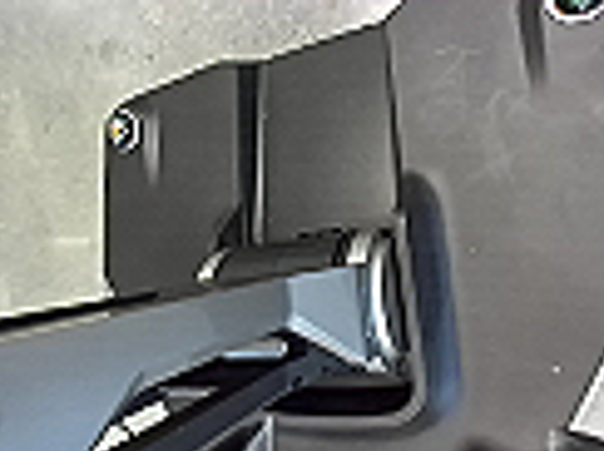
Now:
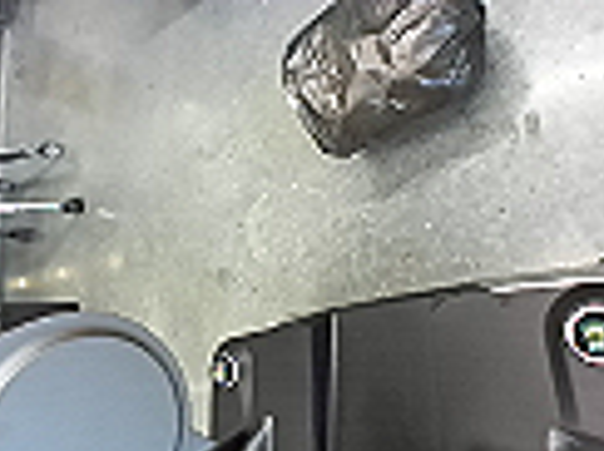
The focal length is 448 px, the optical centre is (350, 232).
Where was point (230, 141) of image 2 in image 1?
out of view
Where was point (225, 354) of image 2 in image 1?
[124, 111]
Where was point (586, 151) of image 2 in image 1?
out of view
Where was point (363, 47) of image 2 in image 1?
out of view
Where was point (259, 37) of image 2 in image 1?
out of view
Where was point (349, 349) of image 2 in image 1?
[280, 96]
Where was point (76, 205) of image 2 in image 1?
out of view
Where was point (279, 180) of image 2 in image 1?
out of view
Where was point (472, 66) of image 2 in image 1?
out of view
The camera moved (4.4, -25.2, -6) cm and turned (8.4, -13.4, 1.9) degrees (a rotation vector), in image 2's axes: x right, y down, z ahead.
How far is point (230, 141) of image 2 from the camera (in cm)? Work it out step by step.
Match in image 1: out of view, so can't triangulate
Depth ≈ 118.3 cm
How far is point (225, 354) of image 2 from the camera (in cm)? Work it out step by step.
Match in image 1: (124, 111)
Lens distortion: small
Without the rotation = (124, 111) rotated by (-8.4, 13.4, -1.9) degrees = (245, 191)
Disparity in y = 191 − 354 = -163 px
Pixels from centre = 191 − 232 = -41 px
Depth = (focal length × move down − pixels from centre × move ahead) ÷ disparity = (448 × (-25.2) − (-41) × (-6)) ÷ (-163) = (-11289.6 − 246) ÷ (-163) = -11535.6 ÷ (-163) = 70.8 cm
